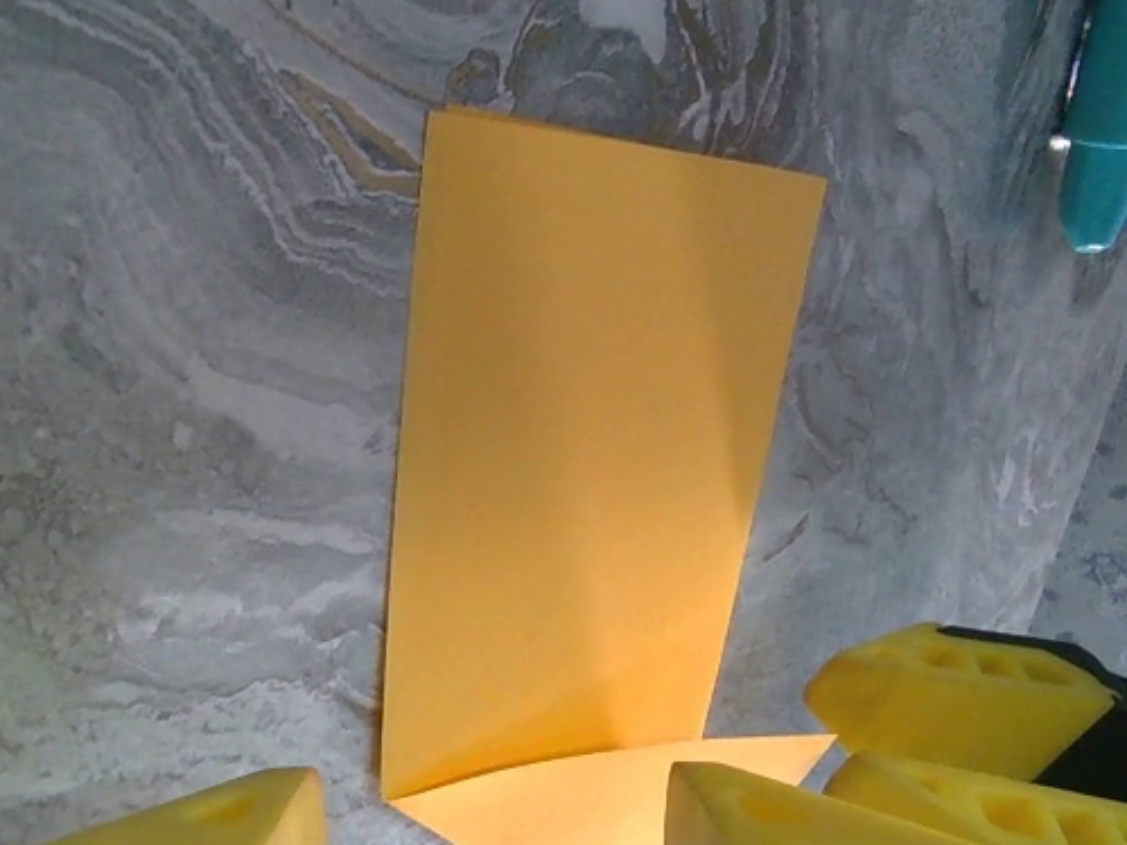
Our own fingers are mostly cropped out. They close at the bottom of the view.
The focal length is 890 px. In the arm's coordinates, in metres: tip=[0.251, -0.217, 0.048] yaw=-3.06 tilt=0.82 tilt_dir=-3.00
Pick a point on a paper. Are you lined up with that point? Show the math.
Paper: pixel (610, 285)
Spot straight below the gripper: (282, 669)
Offset right in the picture ≈ 0.066 m
Offset up in the picture ≈ 0.041 m
Picture right, in the arm's axes = (cos(yaw), sin(yaw)) = (cos(-3.06), sin(-3.06)) = (-0.997, -0.082)
Picture up, in the arm's axes = (-sin(yaw), cos(yaw)) = (0.082, -0.997)
Move = offset right × picture right + offset up × picture up = 0.066 × (-0.997, -0.082) + 0.041 × (0.082, -0.997) = (-0.062, -0.046) m
Target = tip + move = (0.251, -0.217) + (-0.062, -0.046) = (0.189, -0.263) m
Length of the move = √((-0.062)² + (-0.046)²) = 0.077 m
Lined up (within 0.02 m)? 0.077 ≥ 0.02, so no
